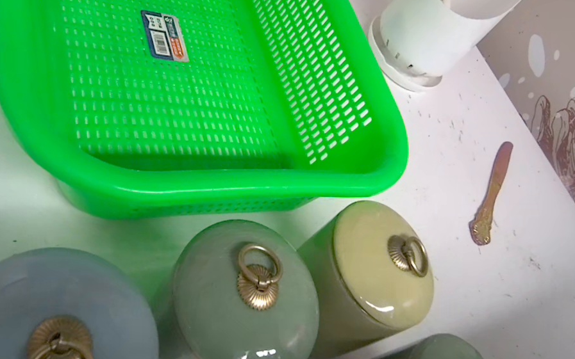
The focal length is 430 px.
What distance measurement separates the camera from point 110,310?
16.8cm

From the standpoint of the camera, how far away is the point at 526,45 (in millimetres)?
778

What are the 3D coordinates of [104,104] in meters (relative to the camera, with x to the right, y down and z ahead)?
(-0.139, -0.052, 0.323)

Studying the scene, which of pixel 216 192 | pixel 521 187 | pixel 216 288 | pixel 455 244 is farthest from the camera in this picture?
pixel 521 187

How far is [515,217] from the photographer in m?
0.55

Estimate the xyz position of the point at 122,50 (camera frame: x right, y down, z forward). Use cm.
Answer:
(-13.8, -9.9, 35.8)

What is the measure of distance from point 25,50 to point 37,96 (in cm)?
2.5

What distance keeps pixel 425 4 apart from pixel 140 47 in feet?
1.03

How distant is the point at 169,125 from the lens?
34.2cm

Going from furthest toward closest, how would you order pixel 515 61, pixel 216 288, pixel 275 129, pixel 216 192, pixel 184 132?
pixel 515 61
pixel 275 129
pixel 184 132
pixel 216 192
pixel 216 288

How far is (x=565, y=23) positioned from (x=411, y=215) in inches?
19.74

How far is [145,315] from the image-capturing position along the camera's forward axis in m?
0.18

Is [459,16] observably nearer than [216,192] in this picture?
No

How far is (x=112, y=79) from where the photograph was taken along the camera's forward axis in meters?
0.34

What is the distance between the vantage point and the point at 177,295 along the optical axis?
193mm

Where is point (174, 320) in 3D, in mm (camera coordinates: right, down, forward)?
(-52, 61, 193)

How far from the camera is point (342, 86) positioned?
358 mm

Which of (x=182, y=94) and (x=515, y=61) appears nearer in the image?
(x=182, y=94)

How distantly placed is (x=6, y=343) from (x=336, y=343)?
7.59 inches

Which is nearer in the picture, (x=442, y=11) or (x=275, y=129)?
(x=275, y=129)

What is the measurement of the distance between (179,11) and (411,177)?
0.947 feet

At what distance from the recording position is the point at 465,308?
1.372 ft

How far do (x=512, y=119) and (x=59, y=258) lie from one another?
0.69 meters
